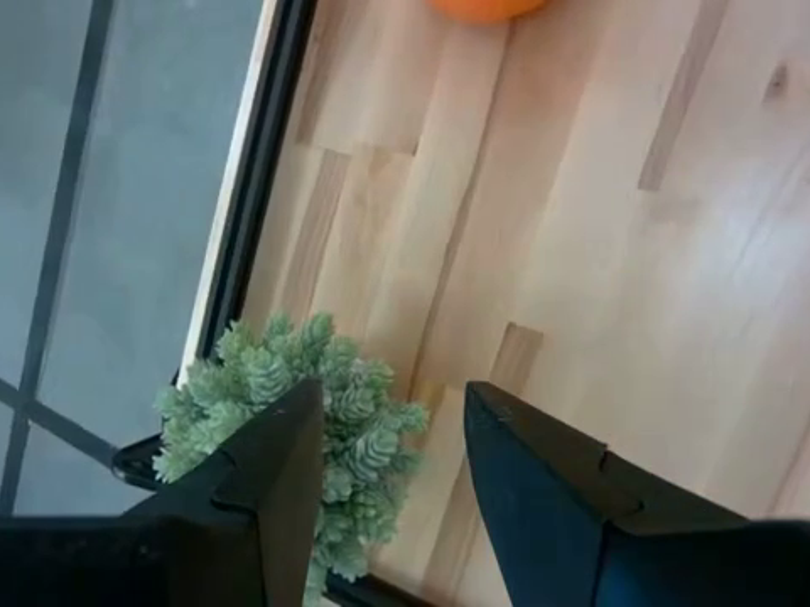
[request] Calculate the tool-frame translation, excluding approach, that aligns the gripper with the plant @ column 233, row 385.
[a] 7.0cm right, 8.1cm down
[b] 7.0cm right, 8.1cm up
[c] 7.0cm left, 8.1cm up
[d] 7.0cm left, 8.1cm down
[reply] [d]
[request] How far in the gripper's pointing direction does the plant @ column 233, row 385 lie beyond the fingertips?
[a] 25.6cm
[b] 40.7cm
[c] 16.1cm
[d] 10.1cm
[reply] [c]
